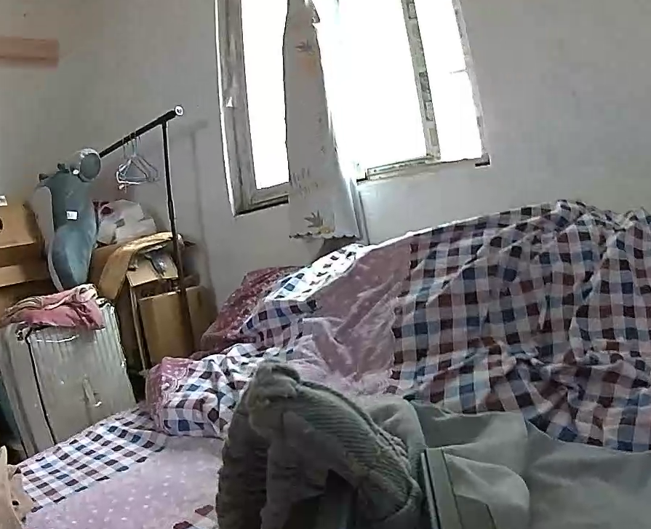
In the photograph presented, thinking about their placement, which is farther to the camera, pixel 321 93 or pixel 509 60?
pixel 321 93

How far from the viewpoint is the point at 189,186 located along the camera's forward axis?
1.821 metres

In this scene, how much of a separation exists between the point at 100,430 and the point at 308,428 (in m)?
1.012

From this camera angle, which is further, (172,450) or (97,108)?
(97,108)

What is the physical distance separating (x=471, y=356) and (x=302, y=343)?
1.166 feet

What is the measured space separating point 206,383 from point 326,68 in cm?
104.1

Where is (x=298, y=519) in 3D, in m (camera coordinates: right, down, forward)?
(-0.007, 0.054, 0.085)

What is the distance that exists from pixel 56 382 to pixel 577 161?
5.528 ft

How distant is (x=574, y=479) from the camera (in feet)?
1.468

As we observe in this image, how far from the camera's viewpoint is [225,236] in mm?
1751

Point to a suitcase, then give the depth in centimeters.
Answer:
(60,372), 123.1 centimeters

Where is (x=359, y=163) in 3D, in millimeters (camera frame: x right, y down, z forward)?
(108, -345, 1496)

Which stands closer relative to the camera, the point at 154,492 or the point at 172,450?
the point at 154,492

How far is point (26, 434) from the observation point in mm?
1213

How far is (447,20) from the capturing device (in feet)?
4.391

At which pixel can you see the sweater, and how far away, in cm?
(308, 431), 10.4 cm

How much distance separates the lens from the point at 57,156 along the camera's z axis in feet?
7.242

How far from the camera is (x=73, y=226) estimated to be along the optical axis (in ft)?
5.100

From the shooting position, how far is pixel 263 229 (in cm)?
165.6
